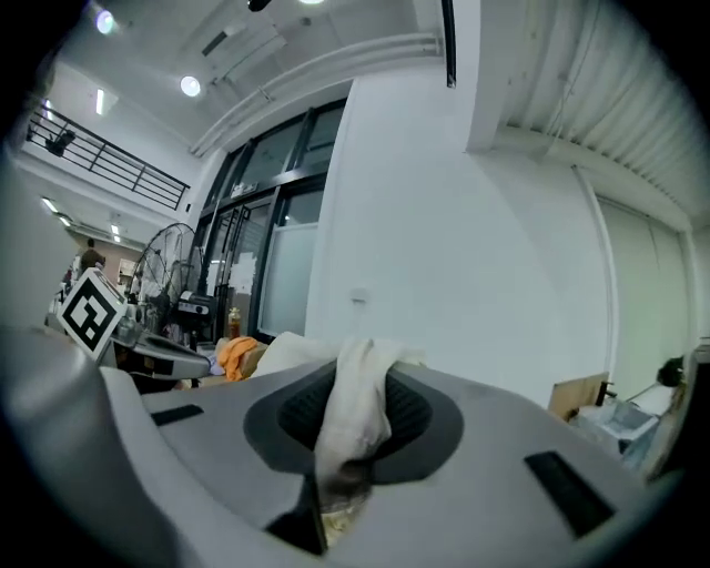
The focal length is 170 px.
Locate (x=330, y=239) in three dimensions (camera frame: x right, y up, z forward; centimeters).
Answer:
(-20.8, 27.4, 118.1)

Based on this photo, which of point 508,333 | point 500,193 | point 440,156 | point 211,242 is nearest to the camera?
point 508,333

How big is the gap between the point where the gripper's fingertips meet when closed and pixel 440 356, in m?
0.941

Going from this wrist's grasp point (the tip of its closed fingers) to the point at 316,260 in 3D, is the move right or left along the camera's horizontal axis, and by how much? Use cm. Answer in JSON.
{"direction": "left", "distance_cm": 29.4}

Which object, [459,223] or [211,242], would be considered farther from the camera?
[211,242]

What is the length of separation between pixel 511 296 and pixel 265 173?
338.6 cm

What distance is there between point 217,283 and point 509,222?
3.224 m

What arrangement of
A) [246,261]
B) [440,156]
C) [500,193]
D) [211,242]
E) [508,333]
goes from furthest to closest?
1. [211,242]
2. [246,261]
3. [440,156]
4. [500,193]
5. [508,333]

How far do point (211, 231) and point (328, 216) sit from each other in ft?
8.579

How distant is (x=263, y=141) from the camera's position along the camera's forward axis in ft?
8.781

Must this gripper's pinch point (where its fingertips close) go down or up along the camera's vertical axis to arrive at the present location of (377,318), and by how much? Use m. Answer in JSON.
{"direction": "down", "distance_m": 0.198}

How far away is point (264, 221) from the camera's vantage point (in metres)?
1.959

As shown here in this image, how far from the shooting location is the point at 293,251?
1.700 meters

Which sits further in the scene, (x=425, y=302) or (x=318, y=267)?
(x=318, y=267)

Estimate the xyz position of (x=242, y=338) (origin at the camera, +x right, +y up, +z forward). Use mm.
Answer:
(-1012, -538, 1236)

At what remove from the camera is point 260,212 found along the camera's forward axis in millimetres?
2040

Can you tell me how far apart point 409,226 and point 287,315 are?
1377mm

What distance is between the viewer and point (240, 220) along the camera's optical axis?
6.823 ft

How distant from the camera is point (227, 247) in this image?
204.8cm

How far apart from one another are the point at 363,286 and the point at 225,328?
2.116m

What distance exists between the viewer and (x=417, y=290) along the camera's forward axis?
0.935 meters

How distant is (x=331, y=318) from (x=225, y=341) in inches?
42.32

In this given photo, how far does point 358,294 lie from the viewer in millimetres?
1046

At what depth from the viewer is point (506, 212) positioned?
82.3cm

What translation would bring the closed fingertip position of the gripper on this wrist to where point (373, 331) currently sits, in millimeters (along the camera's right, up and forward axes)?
(93, -272, 869)

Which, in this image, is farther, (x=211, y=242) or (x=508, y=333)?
(x=211, y=242)

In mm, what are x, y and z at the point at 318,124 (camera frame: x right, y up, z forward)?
(-674, 2568, 2205)
